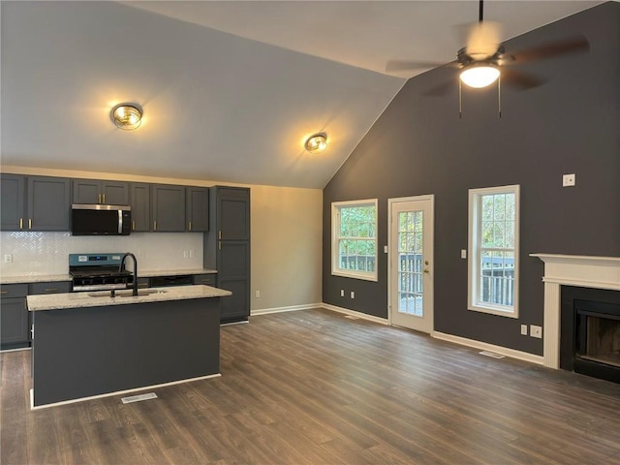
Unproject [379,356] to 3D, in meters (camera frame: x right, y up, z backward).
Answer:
(0.82, -1.46, -5.12)

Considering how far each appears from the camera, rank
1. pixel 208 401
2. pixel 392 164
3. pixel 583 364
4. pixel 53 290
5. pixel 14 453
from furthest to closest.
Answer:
pixel 392 164, pixel 53 290, pixel 583 364, pixel 208 401, pixel 14 453

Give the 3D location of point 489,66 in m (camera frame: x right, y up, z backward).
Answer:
(1.27, 1.17, -3.04)

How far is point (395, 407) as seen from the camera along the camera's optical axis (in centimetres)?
362

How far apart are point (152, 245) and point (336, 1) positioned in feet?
14.8

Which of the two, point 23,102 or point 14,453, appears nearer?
point 14,453

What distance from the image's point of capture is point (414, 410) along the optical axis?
3568 mm

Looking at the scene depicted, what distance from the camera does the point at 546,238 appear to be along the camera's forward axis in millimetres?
4727

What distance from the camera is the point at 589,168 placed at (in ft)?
14.4

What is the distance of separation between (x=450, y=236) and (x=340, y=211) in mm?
2678

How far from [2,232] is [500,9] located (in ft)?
21.0

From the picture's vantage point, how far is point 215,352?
442 centimetres

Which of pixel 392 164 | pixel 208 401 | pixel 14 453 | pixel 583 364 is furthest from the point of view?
pixel 392 164

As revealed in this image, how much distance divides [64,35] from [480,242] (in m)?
5.11

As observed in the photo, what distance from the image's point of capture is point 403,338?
5.94m

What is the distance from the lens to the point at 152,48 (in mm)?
4500

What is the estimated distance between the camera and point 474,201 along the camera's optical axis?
18.0 ft

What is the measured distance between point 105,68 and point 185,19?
1.06 m

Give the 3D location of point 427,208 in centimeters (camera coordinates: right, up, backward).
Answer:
(168, 34, -616)

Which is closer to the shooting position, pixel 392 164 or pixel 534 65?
pixel 534 65

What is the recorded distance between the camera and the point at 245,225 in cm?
694

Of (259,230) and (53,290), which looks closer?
(53,290)

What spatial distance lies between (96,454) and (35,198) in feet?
13.0
